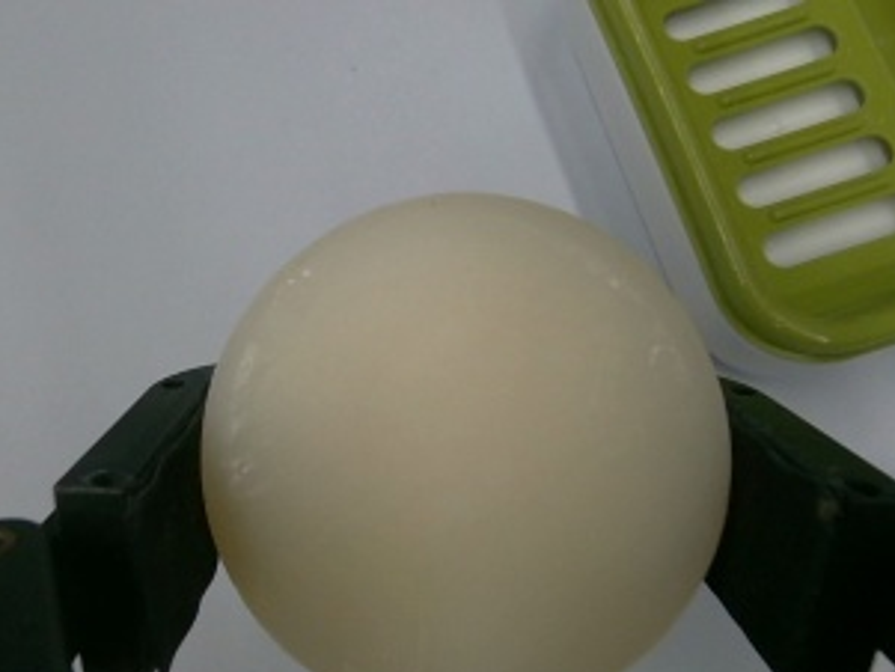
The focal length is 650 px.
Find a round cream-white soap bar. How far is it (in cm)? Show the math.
Location: (468, 438)
Edges: (203, 453), (727, 453)
Span in the image = 727 - 203 = 524 px
Physical span ≈ 6.3 cm
Distance from the camera = focal length · physical span / span in the image = 650 · 6.3 / 524 = 7.8 cm
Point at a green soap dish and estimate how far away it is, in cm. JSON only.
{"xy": [828, 105], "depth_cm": 17.2}
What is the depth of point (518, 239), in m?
0.077
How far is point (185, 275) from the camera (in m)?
0.188
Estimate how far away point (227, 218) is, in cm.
19.0
